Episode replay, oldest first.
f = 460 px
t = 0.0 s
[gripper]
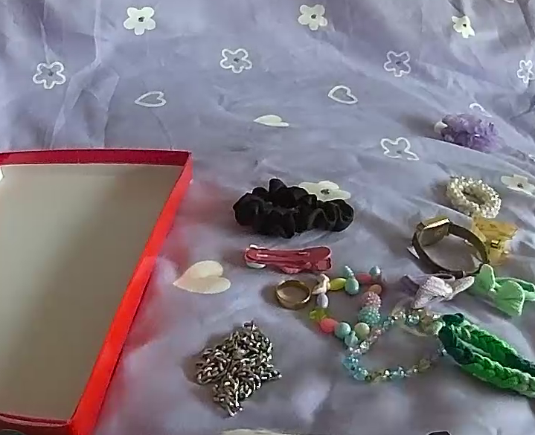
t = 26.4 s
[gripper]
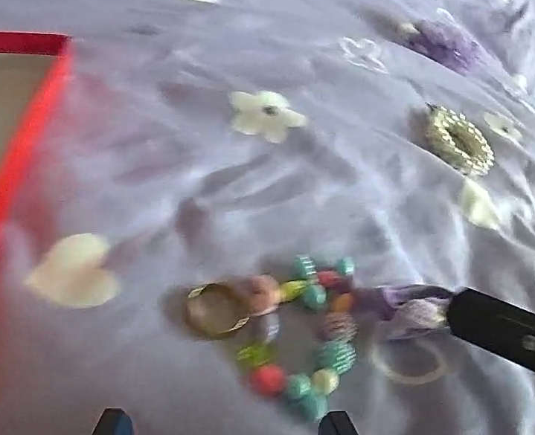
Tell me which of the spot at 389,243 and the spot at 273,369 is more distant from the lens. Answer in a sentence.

Ranking the spot at 389,243 and the spot at 273,369 by depth, the farther comes out as the spot at 389,243.

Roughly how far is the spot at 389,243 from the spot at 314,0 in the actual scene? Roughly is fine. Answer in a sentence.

The real-world distance between the spot at 389,243 and the spot at 314,0 is approximately 11 inches.

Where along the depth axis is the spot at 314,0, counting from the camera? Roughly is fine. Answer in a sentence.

The camera is separated from the spot at 314,0 by 16 inches.

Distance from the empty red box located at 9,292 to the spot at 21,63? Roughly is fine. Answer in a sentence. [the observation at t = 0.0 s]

From the spot at 21,63 to the empty red box located at 9,292 it is 15 inches.

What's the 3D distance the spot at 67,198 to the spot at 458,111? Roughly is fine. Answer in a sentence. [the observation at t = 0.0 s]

Measured in 3D, the distance from the spot at 67,198 to the spot at 458,111 is 21 inches.

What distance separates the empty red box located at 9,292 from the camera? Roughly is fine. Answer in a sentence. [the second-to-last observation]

The camera sees the empty red box located at 9,292 at a depth of 11 inches.

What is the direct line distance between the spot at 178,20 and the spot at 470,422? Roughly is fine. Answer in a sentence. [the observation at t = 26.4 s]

The spot at 178,20 and the spot at 470,422 sit about 12 inches from each other.

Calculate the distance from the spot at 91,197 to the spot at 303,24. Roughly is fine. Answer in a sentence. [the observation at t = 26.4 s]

The estimated distance from the spot at 303,24 to the spot at 91,197 is 10 inches.

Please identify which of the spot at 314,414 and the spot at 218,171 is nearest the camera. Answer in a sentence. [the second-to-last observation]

Of the spot at 314,414 and the spot at 218,171, nearest the camera position is the spot at 314,414.

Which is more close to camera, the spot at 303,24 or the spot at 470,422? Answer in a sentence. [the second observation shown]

From the camera's viewpoint, the closer of the spot at 303,24 and the spot at 470,422 is the spot at 470,422.

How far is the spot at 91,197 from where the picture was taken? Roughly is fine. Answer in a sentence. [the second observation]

From the lens, the spot at 91,197 is about 8 inches away.

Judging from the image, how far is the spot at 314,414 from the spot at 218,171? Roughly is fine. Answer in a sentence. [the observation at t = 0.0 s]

As the crow flies, the spot at 314,414 to the spot at 218,171 is 10 inches.

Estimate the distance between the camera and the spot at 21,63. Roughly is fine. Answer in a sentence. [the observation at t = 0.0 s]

The distance from the camera to the spot at 21,63 is 20 inches.

